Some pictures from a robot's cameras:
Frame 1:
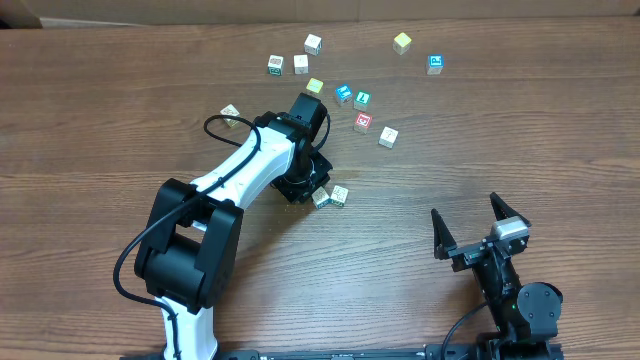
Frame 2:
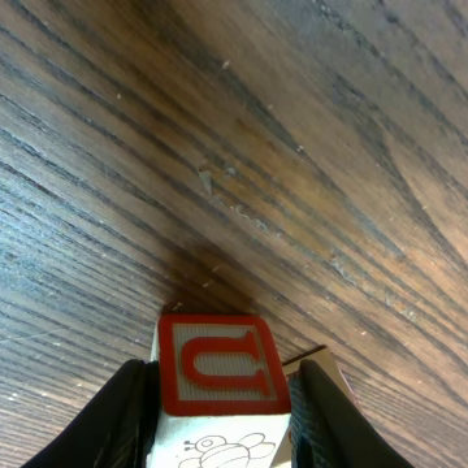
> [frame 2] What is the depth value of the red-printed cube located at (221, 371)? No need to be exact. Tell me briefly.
I'd say 9 cm.
